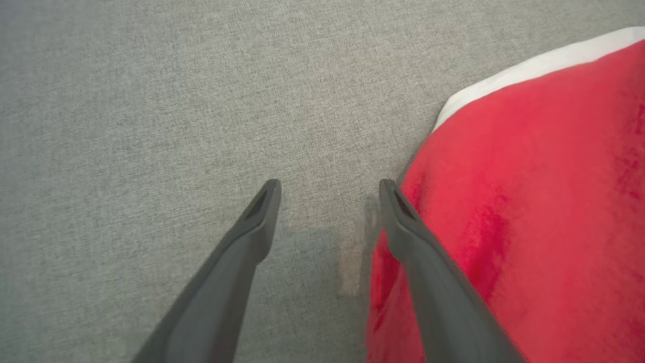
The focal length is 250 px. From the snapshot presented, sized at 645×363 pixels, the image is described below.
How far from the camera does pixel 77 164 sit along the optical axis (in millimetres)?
126

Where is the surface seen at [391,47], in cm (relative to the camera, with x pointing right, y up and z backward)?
(4.2, 7.7, -14.8)

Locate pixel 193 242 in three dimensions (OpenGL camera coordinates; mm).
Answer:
(-63, -34, -119)

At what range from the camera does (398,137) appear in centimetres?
13.5

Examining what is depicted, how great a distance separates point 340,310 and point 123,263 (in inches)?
4.23

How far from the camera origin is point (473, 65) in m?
0.15

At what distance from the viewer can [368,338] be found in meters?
0.11

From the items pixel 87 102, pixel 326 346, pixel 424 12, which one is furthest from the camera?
pixel 424 12

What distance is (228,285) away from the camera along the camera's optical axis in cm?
6.3

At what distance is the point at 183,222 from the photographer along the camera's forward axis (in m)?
0.12

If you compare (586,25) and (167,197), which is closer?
(167,197)

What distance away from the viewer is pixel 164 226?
12.0 centimetres

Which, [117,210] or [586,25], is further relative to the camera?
[586,25]

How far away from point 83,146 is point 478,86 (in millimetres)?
223

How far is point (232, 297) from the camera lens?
0.06m

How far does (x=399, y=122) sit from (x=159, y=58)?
145 millimetres

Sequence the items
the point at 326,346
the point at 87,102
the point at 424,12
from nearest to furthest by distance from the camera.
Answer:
the point at 326,346 → the point at 87,102 → the point at 424,12

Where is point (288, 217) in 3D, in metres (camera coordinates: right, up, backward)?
(-0.016, -0.022, -0.123)

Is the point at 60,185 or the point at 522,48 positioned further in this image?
the point at 522,48

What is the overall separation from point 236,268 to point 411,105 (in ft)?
0.40

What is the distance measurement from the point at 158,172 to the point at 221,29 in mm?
94

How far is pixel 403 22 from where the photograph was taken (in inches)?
6.04

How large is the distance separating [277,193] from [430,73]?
0.12 meters
